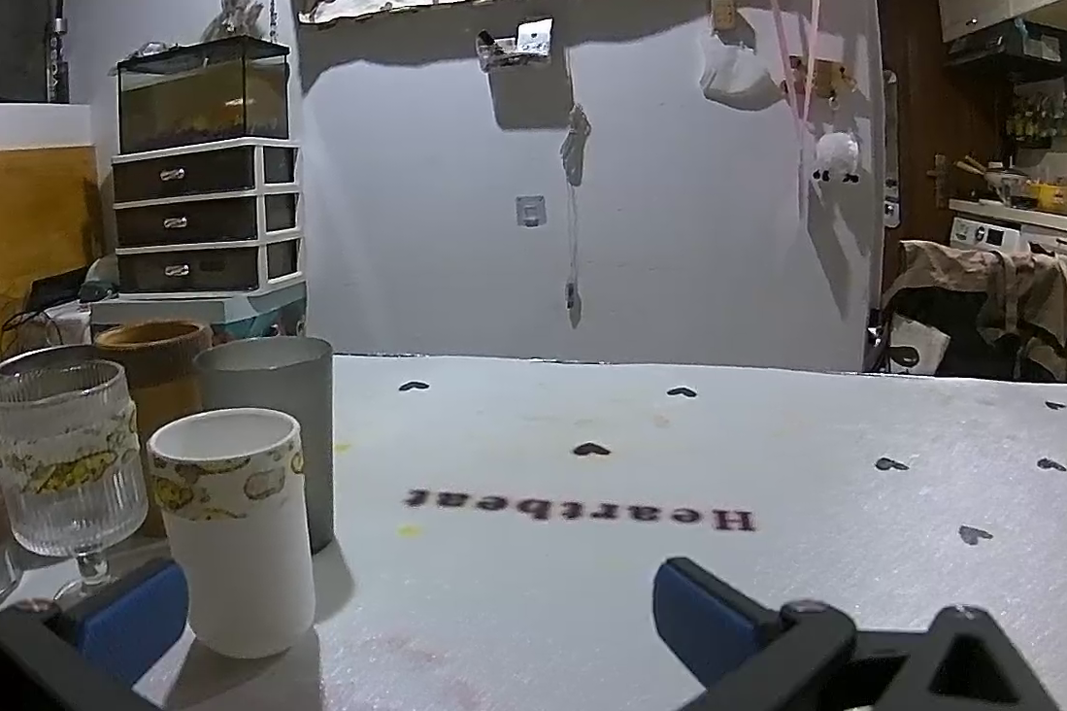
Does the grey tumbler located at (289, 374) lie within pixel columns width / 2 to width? no
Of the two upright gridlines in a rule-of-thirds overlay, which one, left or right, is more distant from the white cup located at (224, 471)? right
